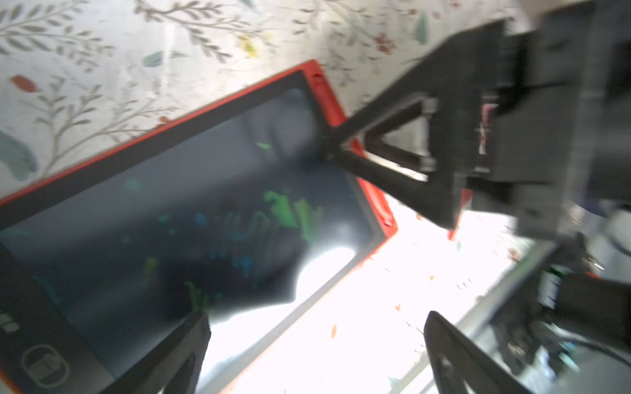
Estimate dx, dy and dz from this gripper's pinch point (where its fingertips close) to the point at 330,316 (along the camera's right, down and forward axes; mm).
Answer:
(11, 33, 68)

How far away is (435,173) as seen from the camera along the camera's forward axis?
0.286 feet

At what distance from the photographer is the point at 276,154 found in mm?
149

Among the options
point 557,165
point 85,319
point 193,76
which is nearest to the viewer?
point 557,165

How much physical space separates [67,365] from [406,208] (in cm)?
22.8

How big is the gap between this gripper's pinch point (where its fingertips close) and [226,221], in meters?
0.077

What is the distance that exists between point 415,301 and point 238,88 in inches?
8.35

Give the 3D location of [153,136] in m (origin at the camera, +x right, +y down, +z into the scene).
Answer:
(-0.090, -0.031, 0.123)

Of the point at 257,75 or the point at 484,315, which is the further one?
the point at 484,315

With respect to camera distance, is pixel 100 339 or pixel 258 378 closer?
pixel 100 339

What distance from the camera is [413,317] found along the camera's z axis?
193 mm

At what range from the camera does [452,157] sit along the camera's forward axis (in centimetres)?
8.2

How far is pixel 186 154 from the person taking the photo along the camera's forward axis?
12.9 centimetres

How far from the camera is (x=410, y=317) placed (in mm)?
192

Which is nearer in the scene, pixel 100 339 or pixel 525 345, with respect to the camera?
pixel 100 339

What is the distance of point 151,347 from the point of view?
0.119 meters

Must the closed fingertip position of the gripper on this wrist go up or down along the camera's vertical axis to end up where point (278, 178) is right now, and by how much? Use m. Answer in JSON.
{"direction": "up", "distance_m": 0.062}

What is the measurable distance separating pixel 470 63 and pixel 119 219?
169 millimetres

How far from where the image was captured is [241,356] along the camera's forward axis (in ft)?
0.450

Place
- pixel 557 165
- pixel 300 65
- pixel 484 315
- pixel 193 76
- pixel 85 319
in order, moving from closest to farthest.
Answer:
pixel 557 165 < pixel 85 319 < pixel 193 76 < pixel 300 65 < pixel 484 315

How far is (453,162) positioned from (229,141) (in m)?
0.120

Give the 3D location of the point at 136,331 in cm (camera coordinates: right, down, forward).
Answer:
(-9.5, 6.7, 11.7)

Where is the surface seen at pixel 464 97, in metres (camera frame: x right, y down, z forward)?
(0.051, -0.032, 0.076)

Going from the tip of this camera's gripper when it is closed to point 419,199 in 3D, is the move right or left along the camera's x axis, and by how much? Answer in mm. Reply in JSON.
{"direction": "right", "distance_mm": 44}

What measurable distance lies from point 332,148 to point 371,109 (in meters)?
0.032

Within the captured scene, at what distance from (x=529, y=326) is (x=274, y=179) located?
1.019ft

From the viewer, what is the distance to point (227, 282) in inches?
5.29
